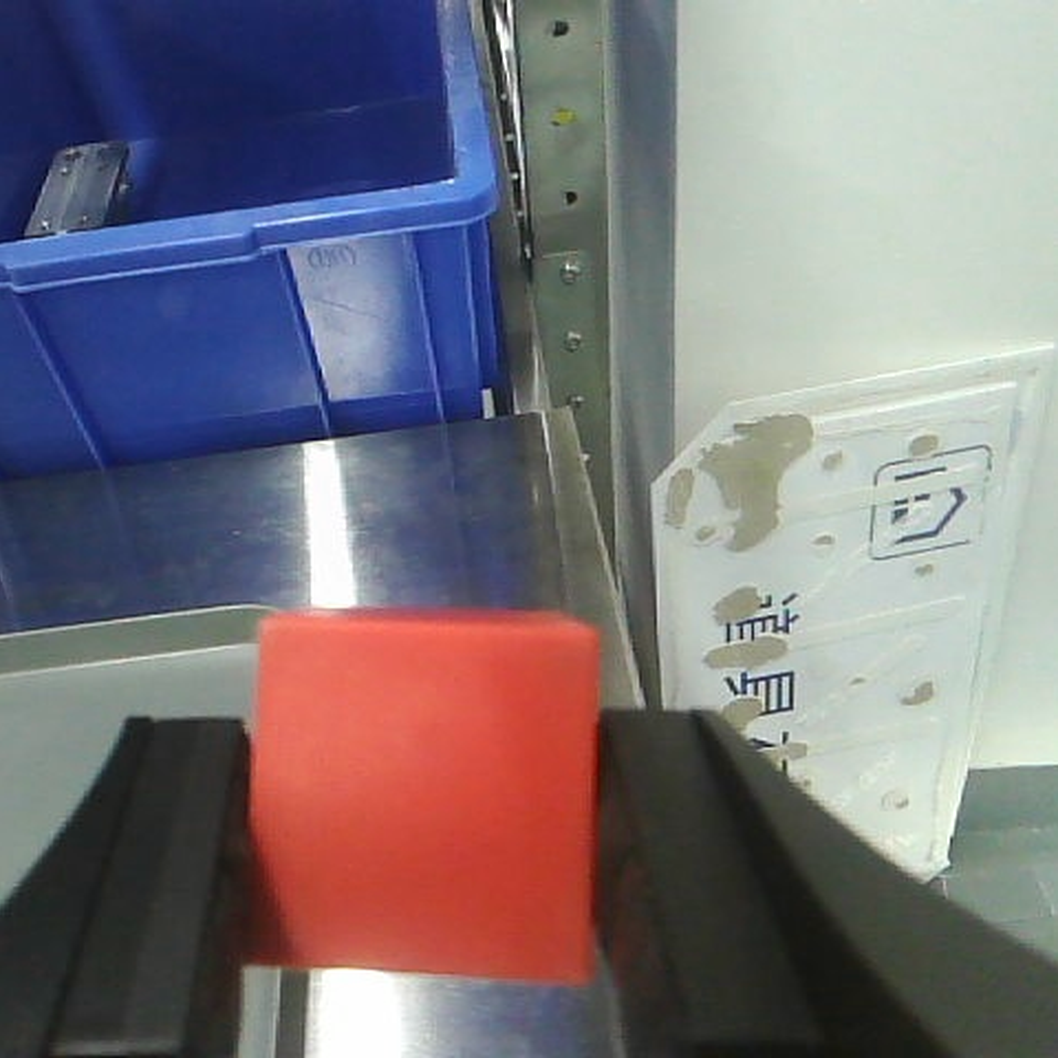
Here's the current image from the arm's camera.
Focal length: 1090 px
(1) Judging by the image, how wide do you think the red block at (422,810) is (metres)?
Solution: 0.033 m
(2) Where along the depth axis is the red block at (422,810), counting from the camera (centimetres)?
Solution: 10.5 cm
